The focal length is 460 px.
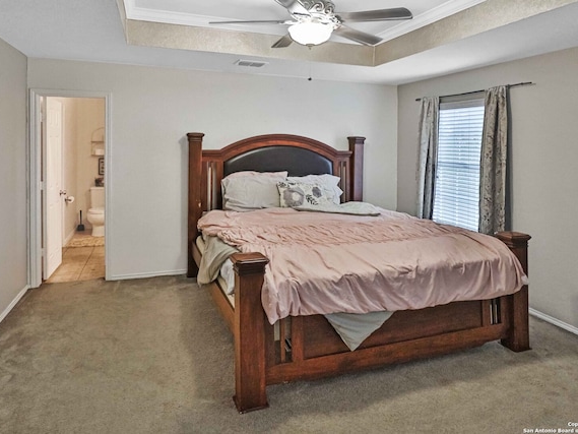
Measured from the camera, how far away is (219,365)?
2932mm

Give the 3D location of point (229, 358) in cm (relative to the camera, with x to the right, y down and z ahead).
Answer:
(-40, 93, 303)

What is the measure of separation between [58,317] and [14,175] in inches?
52.4

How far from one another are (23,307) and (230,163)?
2380mm

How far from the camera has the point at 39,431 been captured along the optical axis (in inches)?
86.8

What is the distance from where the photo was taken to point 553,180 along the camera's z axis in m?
3.79

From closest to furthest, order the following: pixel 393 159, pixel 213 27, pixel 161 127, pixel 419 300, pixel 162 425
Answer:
pixel 162 425, pixel 419 300, pixel 213 27, pixel 161 127, pixel 393 159

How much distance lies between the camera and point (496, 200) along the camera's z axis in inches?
167

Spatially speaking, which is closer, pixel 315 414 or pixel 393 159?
pixel 315 414

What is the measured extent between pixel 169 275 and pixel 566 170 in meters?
3.86

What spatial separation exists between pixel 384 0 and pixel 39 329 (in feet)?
11.7

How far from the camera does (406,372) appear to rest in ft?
9.31

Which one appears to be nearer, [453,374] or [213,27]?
[453,374]

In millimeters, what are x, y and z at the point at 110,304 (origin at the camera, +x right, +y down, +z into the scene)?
(-1583, 774, 4054)

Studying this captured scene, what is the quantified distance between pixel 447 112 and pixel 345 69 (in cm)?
122

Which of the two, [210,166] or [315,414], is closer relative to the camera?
[315,414]

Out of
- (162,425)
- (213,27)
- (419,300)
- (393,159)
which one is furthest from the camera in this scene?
(393,159)

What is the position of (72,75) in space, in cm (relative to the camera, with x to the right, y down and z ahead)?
(-211, -138, 446)

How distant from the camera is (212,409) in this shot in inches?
95.7

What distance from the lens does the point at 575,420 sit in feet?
7.69

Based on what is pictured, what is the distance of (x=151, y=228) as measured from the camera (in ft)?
15.9

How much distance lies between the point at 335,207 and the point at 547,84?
6.92 feet

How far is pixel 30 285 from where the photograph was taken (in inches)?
176
